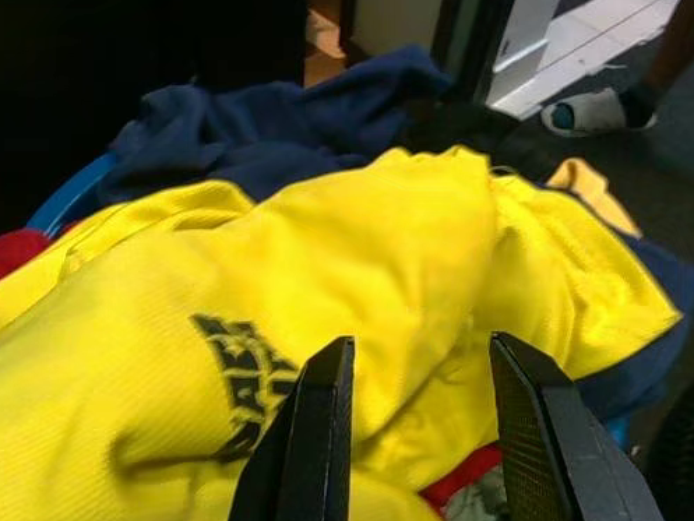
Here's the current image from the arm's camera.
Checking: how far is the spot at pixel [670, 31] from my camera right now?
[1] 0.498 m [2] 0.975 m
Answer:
[2]
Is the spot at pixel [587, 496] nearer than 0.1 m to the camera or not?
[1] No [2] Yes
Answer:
[2]
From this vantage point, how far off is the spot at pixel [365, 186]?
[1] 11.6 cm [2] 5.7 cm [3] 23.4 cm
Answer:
[3]
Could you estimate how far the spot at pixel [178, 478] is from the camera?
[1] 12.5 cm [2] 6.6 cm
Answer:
[1]
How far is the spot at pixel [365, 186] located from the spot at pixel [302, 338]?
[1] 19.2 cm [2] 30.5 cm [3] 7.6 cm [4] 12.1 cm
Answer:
[3]
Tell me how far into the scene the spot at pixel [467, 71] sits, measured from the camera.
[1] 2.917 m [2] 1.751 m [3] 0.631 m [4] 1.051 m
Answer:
[4]
